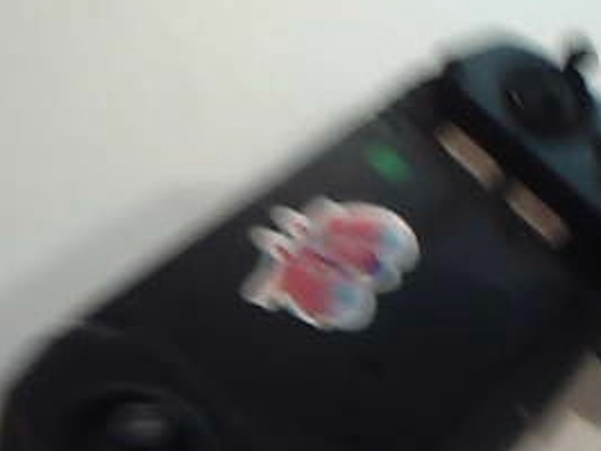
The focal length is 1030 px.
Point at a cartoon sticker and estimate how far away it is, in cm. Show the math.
Location: (332, 254)
Edges: (261, 252), (402, 274)
Span in pixels = √((402 - 261)² + (274 - 252)²) = 143 px
Actual span ≈ 3.8 cm
Depth = focal length · actual span / span in pixels = 1030 · 3.8 / 143 = 27.4 cm
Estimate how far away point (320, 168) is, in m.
0.280
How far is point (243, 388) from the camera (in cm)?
23.5
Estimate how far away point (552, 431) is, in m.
0.306
